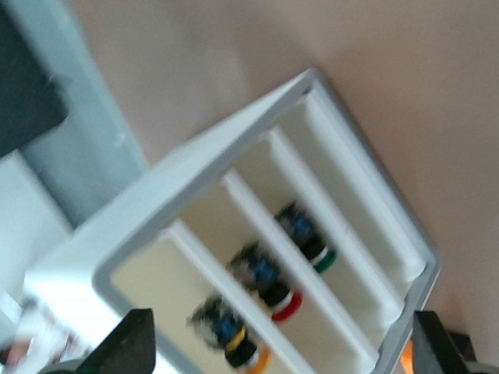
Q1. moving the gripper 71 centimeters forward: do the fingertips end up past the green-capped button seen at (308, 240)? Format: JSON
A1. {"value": true}

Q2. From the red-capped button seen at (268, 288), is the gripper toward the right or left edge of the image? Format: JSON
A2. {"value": "right"}

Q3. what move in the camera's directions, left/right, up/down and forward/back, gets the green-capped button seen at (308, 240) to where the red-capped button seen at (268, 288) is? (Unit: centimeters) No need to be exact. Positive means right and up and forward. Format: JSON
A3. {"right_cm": -4, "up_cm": -4, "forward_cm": -4}

